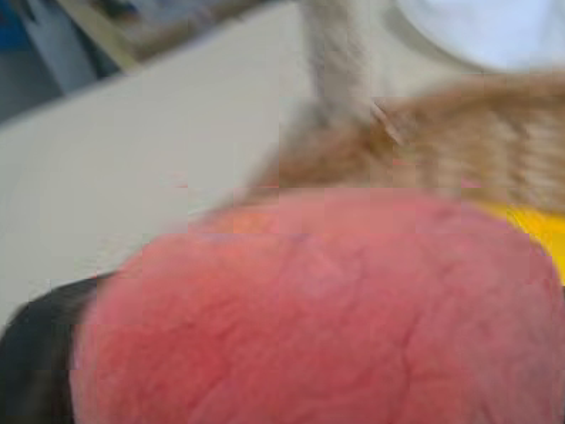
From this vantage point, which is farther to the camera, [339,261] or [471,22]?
[471,22]

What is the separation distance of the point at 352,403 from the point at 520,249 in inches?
1.21

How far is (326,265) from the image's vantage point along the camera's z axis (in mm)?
62

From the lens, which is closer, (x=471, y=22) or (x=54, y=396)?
(x=54, y=396)

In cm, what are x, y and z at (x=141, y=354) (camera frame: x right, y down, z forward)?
(-1.5, 1.6, 6.0)

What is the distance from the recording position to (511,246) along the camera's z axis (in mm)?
70

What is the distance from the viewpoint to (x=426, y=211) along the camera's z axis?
7.2cm

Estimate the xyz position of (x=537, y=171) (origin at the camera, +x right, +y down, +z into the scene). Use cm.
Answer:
(9.5, -1.5, 21.2)

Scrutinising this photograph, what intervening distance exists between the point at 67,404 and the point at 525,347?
0.177ft

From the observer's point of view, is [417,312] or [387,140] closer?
[417,312]

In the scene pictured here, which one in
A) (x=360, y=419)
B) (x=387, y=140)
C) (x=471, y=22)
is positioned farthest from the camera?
(x=471, y=22)

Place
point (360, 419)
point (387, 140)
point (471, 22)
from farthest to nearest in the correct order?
1. point (471, 22)
2. point (387, 140)
3. point (360, 419)

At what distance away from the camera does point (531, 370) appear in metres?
0.061

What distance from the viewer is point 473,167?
0.705 ft

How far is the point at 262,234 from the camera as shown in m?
0.068

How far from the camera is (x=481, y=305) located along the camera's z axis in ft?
0.201

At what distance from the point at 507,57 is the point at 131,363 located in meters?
0.385

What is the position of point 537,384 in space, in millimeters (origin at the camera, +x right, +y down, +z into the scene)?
(28, 19, 61)

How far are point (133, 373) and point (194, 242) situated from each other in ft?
0.059

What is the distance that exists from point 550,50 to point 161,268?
0.364 m

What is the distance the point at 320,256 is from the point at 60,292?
38 mm

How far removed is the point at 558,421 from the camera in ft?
0.207

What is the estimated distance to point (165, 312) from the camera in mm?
62
